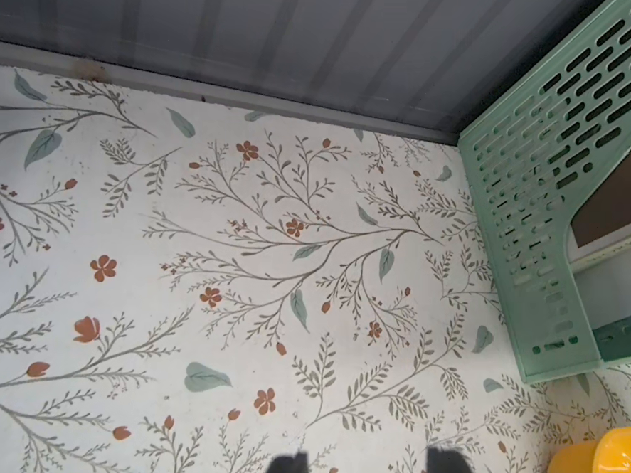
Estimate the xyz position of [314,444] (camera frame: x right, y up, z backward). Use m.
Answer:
(0.002, -0.138, -0.353)

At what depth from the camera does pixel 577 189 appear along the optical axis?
0.387m

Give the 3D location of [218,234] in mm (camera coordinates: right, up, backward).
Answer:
(-74, 3, -381)

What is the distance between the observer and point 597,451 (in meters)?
0.373

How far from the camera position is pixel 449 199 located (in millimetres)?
492

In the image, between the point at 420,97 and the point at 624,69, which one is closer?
the point at 624,69

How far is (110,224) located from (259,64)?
0.187 meters

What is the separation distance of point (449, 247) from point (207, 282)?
23.7 centimetres

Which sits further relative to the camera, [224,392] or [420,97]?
[420,97]

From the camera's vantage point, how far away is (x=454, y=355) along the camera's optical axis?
0.425m

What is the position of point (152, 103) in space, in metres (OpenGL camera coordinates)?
(-0.130, 0.103, -0.398)

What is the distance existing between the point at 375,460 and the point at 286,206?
0.655ft

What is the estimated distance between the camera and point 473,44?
0.428 m

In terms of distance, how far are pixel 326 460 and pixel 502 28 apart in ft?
1.207

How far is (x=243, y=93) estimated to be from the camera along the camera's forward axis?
445mm

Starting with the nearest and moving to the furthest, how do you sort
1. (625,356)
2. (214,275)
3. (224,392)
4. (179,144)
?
(224,392) → (214,275) → (179,144) → (625,356)

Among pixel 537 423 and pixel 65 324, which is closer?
pixel 65 324

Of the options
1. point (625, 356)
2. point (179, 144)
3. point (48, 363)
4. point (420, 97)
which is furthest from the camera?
point (420, 97)

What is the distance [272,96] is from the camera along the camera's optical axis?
0.479 metres

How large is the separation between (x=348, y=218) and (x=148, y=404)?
210 mm

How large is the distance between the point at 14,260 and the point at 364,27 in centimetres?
30.5

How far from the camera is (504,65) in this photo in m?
0.458

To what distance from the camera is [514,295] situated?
45.3cm
